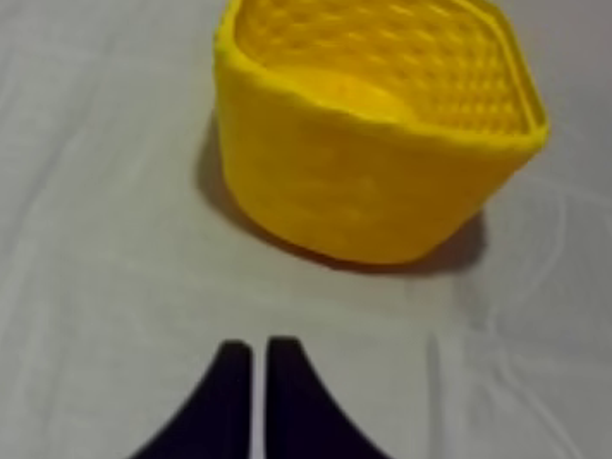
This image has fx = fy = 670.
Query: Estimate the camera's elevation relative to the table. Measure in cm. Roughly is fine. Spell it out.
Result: twenty-seven centimetres
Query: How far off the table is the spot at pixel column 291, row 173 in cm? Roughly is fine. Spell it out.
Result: six centimetres
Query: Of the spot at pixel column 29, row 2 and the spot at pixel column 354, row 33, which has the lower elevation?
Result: the spot at pixel column 29, row 2
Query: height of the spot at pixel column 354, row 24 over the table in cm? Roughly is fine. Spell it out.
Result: five centimetres
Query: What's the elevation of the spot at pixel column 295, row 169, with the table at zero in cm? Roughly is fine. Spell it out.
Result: six centimetres
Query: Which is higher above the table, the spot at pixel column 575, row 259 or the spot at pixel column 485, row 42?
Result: the spot at pixel column 485, row 42
